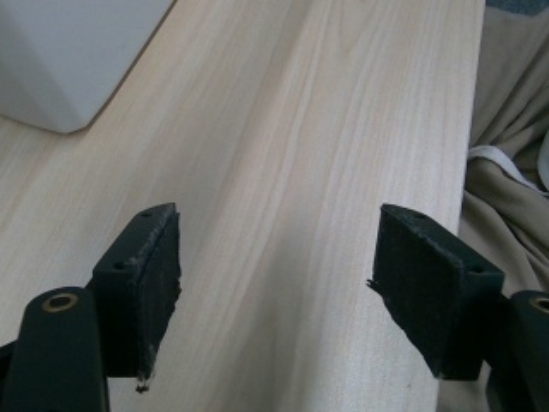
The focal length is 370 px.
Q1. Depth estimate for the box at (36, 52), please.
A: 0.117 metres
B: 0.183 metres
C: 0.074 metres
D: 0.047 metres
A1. A

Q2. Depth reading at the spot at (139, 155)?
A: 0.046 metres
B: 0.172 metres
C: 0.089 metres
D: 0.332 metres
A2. B

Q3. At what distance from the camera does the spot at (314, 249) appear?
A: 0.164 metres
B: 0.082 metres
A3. A

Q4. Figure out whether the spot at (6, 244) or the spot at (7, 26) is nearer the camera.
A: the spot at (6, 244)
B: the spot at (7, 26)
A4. B

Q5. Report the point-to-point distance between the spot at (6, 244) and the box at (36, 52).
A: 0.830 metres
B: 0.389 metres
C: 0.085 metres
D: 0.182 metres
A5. C

